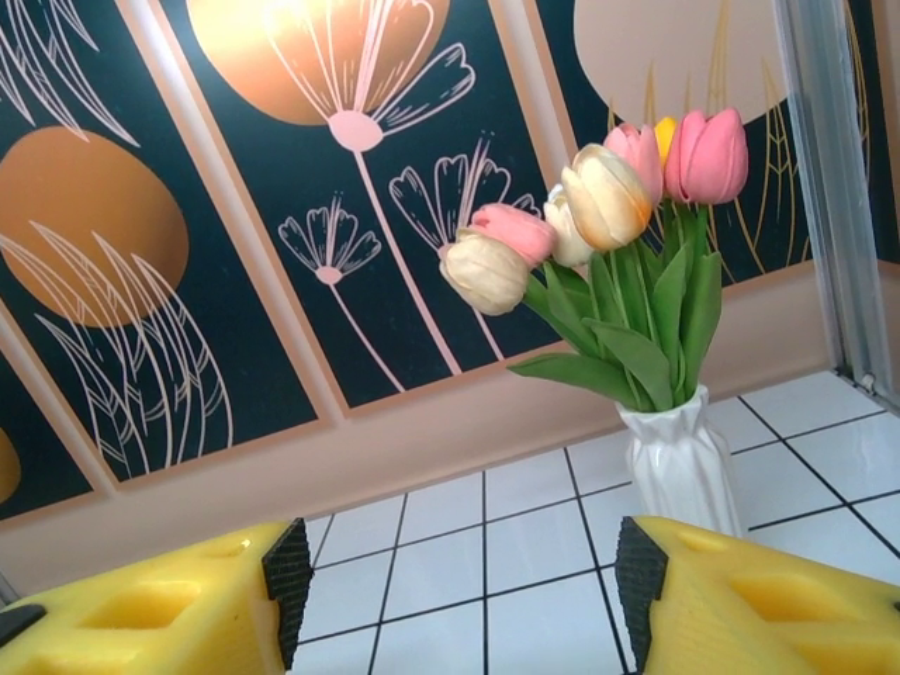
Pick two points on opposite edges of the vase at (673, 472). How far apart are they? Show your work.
True size ≈ 5.7 cm
Edges: (634, 482), (731, 458)
Size in pixels = sqrt((731 - 634)^2 + (482 - 458)^2) = 100 px
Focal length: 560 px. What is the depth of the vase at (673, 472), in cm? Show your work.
Distance from the camera = focal length * true size / size in pixels = 560 * 5.7 / 100 = 31.9 cm
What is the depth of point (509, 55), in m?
0.553
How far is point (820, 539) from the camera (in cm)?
41.2
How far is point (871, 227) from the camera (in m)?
0.544
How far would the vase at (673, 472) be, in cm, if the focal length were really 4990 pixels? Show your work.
Distance from the camera = focal length * true size / size in pixels = 4990 * 5.7 / 100 = 284.4 cm
